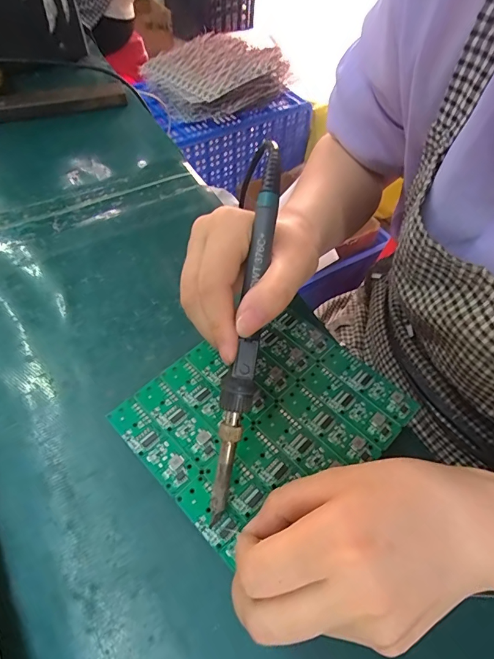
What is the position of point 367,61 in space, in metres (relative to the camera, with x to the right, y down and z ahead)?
(0.089, -0.199, 0.290)

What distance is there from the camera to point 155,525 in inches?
8.76

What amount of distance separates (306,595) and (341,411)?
123mm

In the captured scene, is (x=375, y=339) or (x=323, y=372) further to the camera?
(x=375, y=339)

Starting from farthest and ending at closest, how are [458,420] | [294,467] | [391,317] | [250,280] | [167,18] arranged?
[167,18] → [391,317] → [458,420] → [294,467] → [250,280]

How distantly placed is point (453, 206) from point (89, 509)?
0.922ft

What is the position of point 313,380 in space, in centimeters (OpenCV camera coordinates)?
(4.6, 3.5, 26.7)

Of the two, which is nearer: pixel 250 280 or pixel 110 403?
pixel 250 280

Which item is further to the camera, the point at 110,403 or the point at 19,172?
the point at 19,172

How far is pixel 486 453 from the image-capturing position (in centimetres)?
30.5

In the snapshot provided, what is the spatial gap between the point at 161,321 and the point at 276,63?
1.08m

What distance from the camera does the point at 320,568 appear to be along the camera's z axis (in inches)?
5.78

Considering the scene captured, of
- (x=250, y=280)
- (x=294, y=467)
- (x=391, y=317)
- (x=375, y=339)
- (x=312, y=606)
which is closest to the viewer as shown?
(x=312, y=606)

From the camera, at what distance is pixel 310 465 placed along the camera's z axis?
234 millimetres

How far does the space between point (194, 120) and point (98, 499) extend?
1.08 m

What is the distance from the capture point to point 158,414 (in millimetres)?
250

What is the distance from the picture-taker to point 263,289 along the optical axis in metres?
0.20

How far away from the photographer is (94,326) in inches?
11.93

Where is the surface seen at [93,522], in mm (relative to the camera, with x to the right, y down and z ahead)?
(-88, 110, 223)

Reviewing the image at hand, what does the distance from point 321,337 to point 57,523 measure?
8.00 inches

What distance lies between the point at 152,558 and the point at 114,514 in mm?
33

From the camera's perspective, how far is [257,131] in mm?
1164

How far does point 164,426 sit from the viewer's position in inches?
9.64
